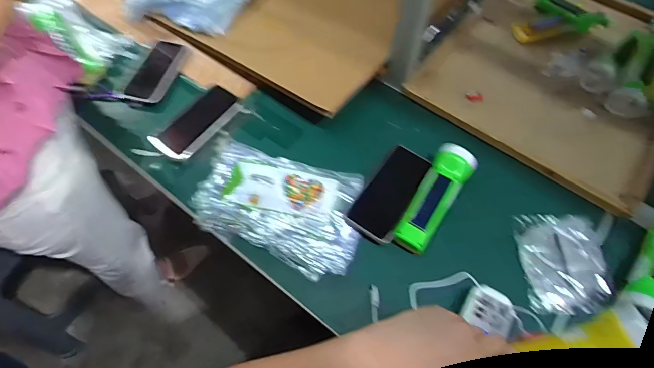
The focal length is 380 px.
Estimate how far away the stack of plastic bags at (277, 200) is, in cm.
56.4
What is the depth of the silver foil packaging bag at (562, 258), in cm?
52.3
